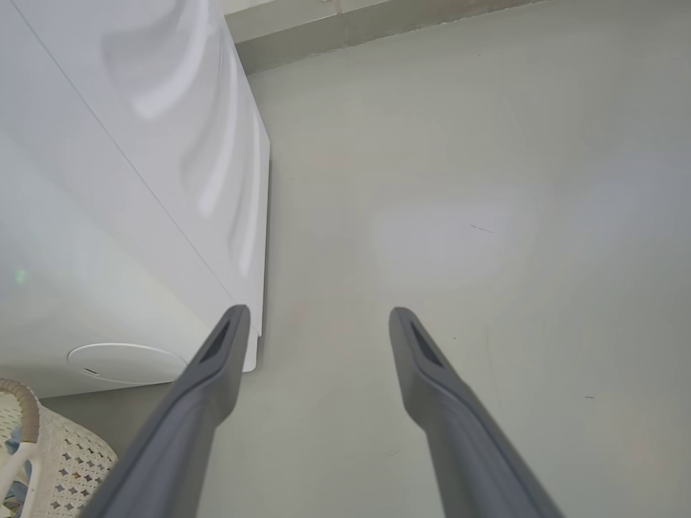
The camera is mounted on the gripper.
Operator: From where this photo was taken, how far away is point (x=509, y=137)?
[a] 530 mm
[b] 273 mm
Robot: [a]
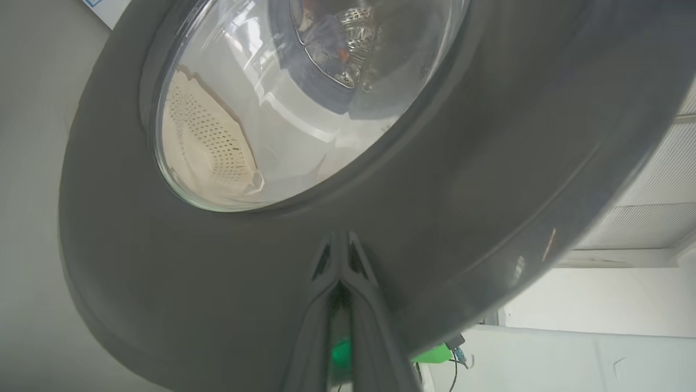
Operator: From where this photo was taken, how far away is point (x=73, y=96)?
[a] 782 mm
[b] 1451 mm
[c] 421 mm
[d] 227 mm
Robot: [c]
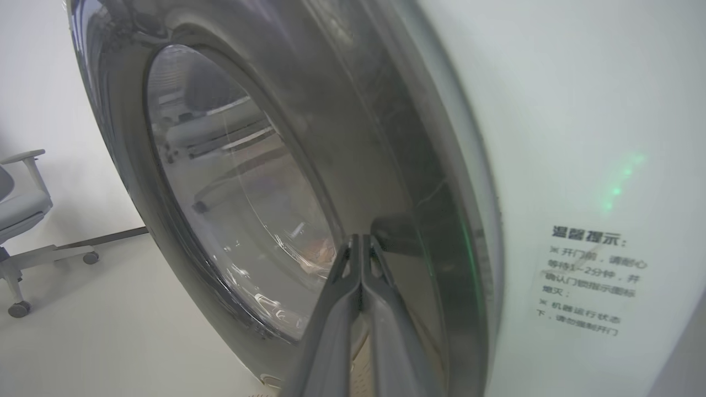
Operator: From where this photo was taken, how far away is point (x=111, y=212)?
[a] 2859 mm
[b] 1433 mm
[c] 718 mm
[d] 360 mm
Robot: [b]
